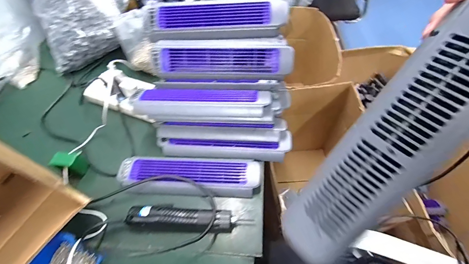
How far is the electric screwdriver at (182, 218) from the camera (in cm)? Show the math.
Opposite edges: (127, 213), (254, 221)
Actual size across the view ≈ 24.3 cm
Apparent size = √((254 - 127)² + (221 - 213)²) = 127 px
Focal length ≈ 240 px
Distance = focal length × actual size / apparent size = 240 × 24.3 / 127 = 45.9 cm
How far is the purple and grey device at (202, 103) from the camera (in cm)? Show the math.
Opposite edges: (131, 103), (272, 103)
Actual size across the view ≈ 30.4 cm
Apparent size = 272 - 131 = 141 px
Distance = focal length × actual size / apparent size = 240 × 30.4 / 141 = 51.7 cm
